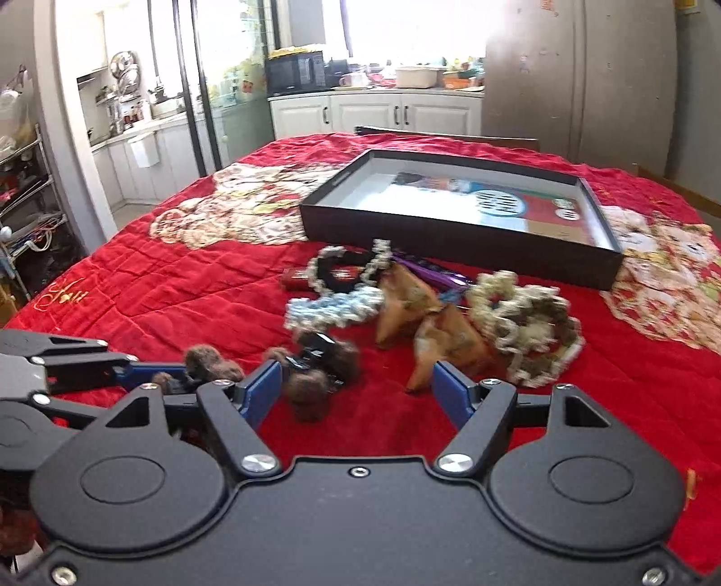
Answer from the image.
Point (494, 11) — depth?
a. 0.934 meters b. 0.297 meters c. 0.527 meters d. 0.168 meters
a.
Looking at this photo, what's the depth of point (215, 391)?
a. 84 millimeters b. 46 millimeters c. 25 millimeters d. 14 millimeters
a.
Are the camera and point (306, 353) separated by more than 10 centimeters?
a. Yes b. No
a.
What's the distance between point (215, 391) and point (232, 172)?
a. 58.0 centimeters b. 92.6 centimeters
a.
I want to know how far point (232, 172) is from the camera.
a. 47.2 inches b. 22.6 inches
b.
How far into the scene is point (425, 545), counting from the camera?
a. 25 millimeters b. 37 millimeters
b.
